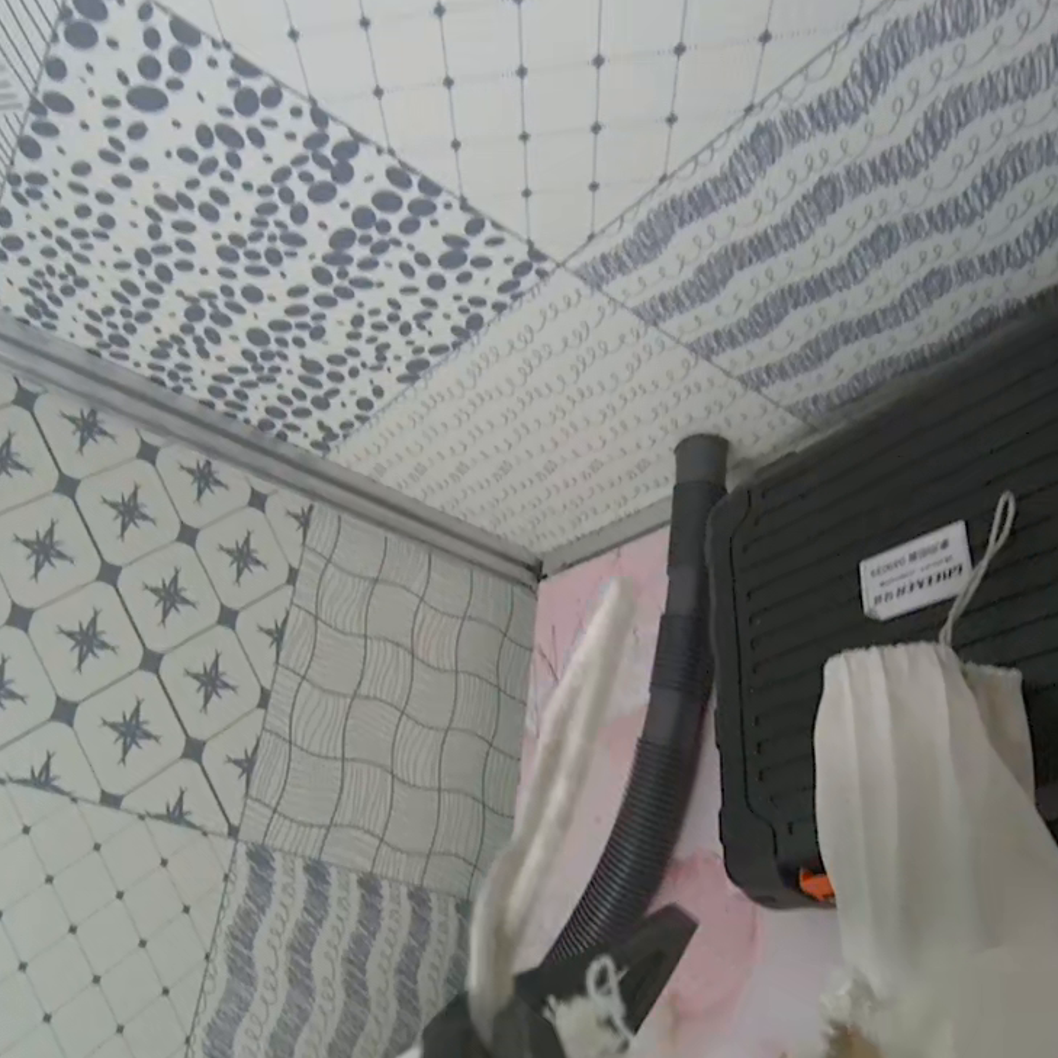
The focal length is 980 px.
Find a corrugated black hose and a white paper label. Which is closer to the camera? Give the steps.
Corrugated black hose: pixel (682, 671), depth ≈ 77.4 cm
White paper label: pixel (915, 573), depth ≈ 57.6 cm
Compare the depths: 57.6 < 77.4
Closer: white paper label
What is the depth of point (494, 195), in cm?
63.4
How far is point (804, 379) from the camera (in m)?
0.75
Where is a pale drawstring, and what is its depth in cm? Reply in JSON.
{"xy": [1002, 520], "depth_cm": 53.9}
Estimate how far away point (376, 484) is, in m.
1.00
